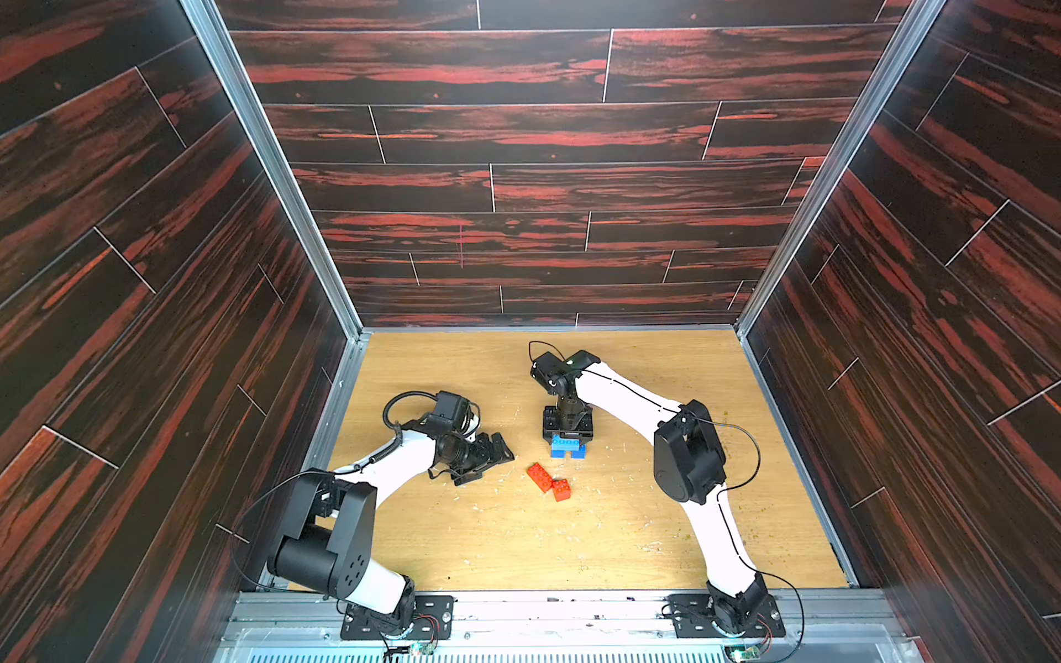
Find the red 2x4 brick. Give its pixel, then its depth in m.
(542, 479), 0.910 m
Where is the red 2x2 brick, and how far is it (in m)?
(562, 490), 0.874 m
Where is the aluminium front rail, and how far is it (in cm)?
(608, 626), 74.8 cm
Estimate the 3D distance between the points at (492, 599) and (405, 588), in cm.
20.3
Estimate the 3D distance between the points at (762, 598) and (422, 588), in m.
0.609
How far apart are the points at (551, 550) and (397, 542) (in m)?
0.323
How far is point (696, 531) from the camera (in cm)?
63.6
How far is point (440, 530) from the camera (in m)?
0.864
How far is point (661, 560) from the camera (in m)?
0.823
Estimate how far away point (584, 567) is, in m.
0.815
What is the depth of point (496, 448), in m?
0.816
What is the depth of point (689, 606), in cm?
76.1
